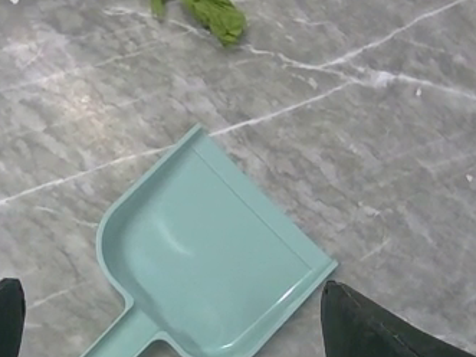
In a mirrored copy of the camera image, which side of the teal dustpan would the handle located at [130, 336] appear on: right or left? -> Right.
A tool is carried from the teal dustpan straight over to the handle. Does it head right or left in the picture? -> Left.
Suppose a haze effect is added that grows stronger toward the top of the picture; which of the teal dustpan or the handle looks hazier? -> The teal dustpan.
